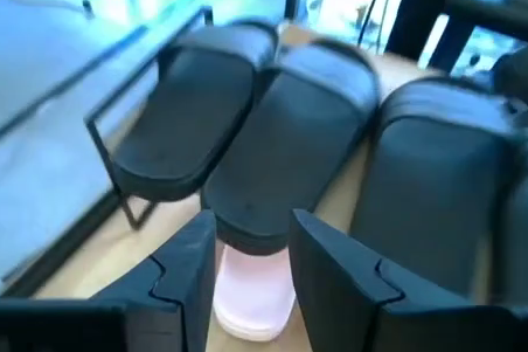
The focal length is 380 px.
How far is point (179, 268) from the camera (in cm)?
7.1
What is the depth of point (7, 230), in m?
1.492
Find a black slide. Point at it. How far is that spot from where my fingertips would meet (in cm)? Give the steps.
Where the fingertips would meet: pixel (252, 230), depth ≈ 11.0 cm
Black slide: pixel (298, 138), depth ≈ 29.7 cm
Ahead = object depth - fingertip depth = 29.7 - 11.0 = 18.7 cm
Right of the fingertips ≈ 5.4 cm
Down from the fingertips ≈ -3.9 cm
Straight-line distance = √(ahead² + right² + down²) = √(18.7² + 5.4² + (-3.9)²) = 19.9 cm
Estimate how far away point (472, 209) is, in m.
0.247
